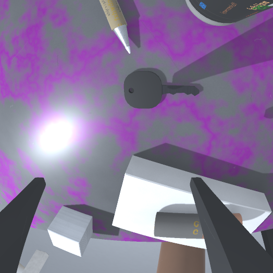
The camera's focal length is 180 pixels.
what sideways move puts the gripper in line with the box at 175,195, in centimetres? right: 4.3
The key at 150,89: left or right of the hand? right
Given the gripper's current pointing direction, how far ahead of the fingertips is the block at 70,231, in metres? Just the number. 0.038
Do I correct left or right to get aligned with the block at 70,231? left
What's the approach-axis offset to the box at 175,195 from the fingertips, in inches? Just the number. 0.8
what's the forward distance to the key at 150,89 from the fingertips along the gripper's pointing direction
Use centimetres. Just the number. 5.1
